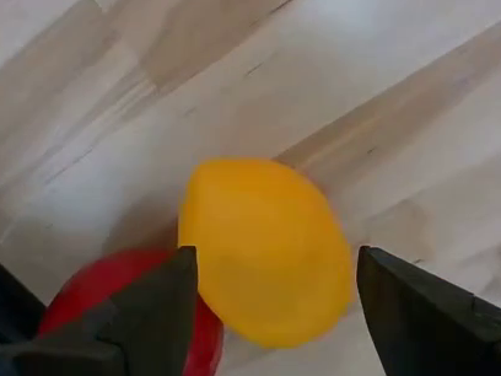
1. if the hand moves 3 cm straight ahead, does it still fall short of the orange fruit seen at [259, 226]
no
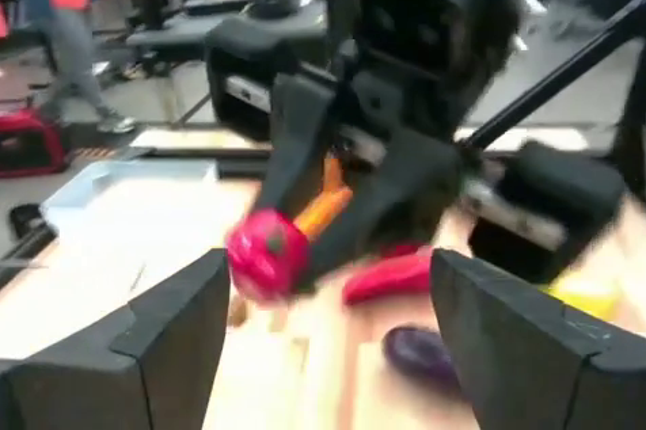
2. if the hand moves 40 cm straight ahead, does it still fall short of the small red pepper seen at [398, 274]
no
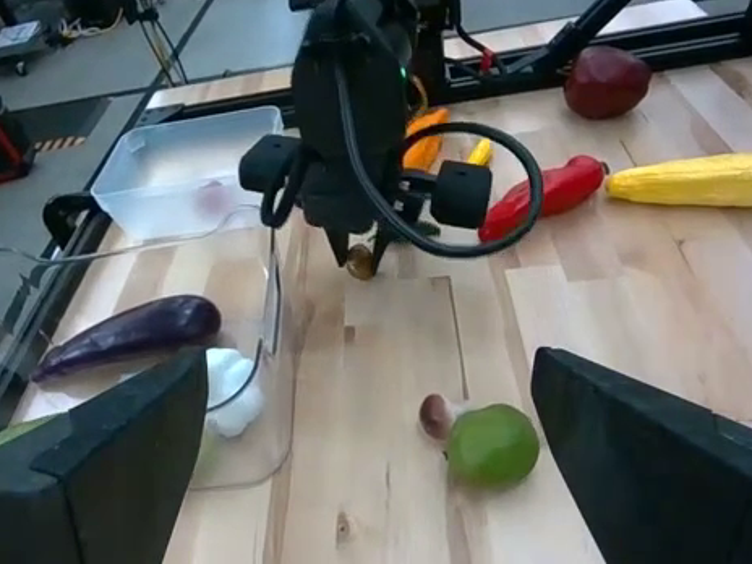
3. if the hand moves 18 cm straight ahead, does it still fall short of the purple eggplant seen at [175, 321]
yes
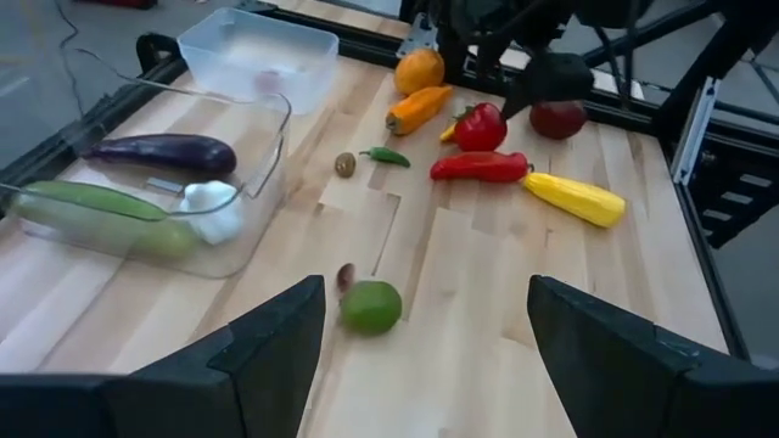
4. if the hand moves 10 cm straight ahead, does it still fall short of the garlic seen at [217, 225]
yes
